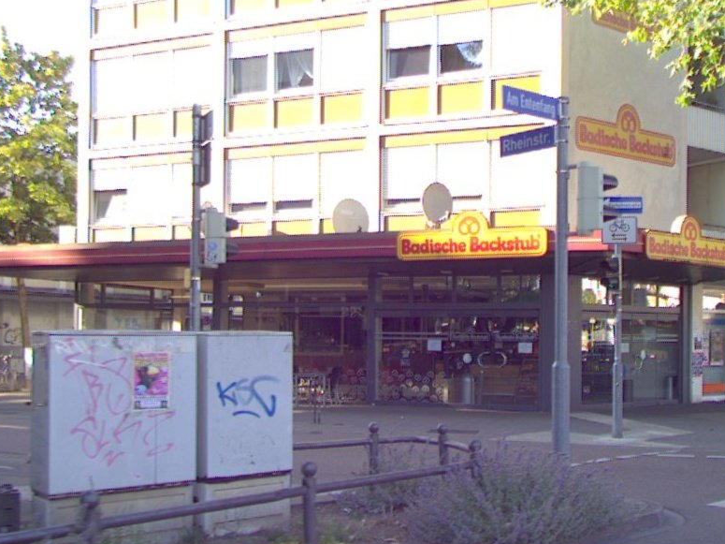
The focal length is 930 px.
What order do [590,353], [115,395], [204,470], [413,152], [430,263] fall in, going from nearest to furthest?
[115,395]
[204,470]
[430,263]
[413,152]
[590,353]

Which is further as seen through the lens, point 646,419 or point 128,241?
point 128,241

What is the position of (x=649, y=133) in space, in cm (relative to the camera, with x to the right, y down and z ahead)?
(660, -306, 2181)

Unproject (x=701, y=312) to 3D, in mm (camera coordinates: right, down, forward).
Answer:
(8242, 961, 22865)

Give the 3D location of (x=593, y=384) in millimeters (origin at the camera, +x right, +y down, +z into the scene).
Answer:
(5082, 2383, 20480)

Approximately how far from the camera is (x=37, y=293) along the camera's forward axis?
152 ft

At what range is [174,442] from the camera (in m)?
6.72

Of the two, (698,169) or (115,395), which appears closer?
(115,395)

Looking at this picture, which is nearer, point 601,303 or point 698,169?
point 601,303

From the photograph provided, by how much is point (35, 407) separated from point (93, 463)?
0.56m

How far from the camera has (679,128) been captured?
22522 mm

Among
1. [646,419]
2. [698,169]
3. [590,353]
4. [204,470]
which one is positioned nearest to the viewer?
[204,470]

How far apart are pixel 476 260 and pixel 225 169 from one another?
7142 millimetres

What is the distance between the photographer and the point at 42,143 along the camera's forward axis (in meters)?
31.4

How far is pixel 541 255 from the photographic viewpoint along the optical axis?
18303mm

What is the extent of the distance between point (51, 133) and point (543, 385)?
16.8 m

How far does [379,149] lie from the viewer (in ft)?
70.4

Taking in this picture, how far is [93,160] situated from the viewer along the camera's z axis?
2439 cm

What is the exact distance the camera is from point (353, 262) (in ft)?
65.9

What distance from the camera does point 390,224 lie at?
69.8 ft

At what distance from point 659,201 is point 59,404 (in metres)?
18.3

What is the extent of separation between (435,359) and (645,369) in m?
5.23

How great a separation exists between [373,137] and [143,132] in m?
6.41
